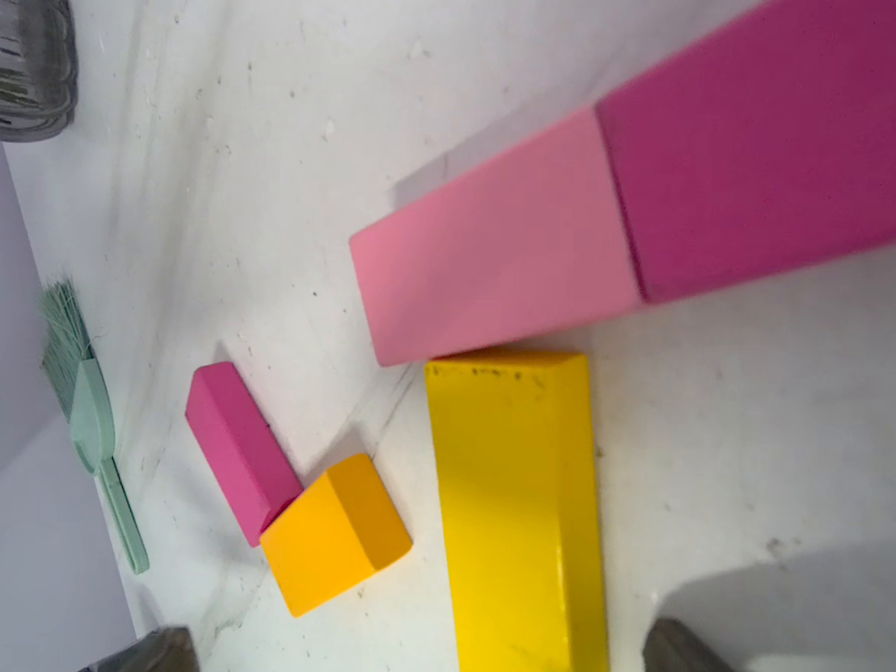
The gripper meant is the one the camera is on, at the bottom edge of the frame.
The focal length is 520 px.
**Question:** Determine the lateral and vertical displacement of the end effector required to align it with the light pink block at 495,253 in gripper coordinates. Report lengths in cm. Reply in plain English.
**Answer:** Move the gripper 1.2 cm to the right and 6.4 cm up.

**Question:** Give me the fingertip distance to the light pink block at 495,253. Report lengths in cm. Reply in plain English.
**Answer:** It's 6.9 cm.

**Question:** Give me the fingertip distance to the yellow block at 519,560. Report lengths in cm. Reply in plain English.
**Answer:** It's 2.4 cm.

